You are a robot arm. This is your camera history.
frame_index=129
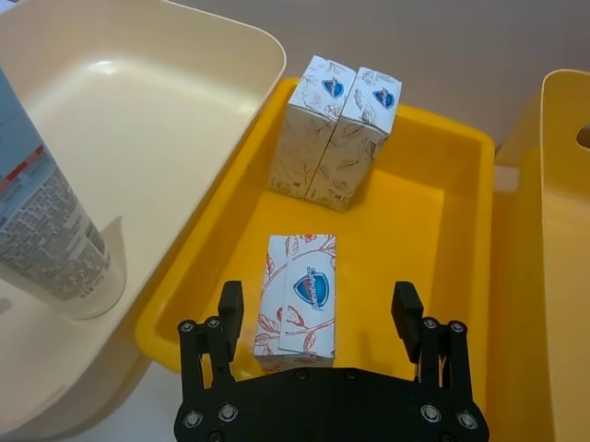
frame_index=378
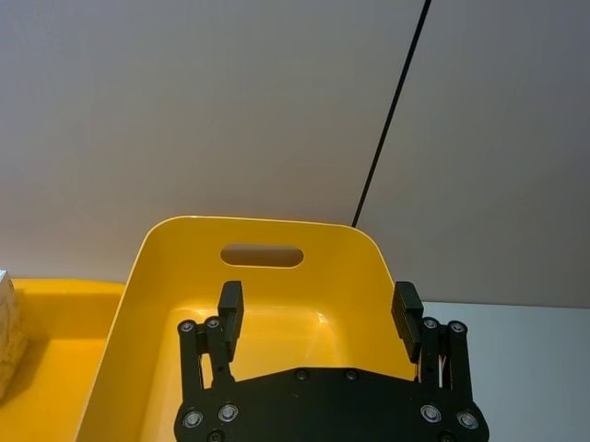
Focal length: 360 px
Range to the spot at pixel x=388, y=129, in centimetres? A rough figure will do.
29
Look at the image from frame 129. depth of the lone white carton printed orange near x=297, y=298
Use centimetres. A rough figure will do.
16
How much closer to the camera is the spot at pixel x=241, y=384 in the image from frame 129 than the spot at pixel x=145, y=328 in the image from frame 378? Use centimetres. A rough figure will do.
18
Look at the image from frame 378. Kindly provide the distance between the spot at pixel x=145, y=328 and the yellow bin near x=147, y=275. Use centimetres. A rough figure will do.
4
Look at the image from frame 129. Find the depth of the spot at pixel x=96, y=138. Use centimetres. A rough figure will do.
34
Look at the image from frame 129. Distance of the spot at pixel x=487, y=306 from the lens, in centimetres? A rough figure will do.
21
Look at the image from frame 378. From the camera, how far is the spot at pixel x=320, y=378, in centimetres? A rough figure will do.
12
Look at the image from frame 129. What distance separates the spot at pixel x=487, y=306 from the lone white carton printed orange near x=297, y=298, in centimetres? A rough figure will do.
12
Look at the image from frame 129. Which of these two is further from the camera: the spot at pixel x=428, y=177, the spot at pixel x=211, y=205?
spot at pixel x=428, y=177
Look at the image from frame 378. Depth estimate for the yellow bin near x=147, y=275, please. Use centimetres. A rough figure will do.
30
